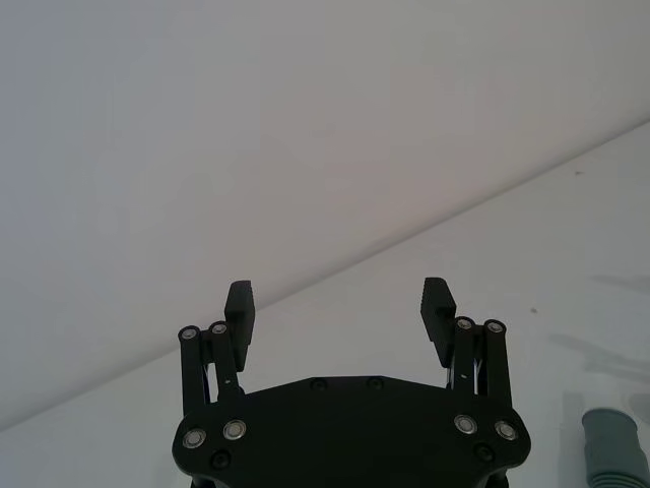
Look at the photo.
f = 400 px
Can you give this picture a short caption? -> An open black gripper faces a pale, nearly bare surface, with a grey-green ridged object in the lower right corner.
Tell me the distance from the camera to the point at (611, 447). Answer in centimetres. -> approx. 18.5 centimetres
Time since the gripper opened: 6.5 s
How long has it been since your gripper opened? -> It has been 6.5 seconds since the gripper opened.
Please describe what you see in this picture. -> Your open black gripper is in front of a pale surface and a plain wall, with a few faint shadows and part of a grey-green rounded object at the lower right.
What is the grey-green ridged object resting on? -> It is resting on a plain, pale surface.
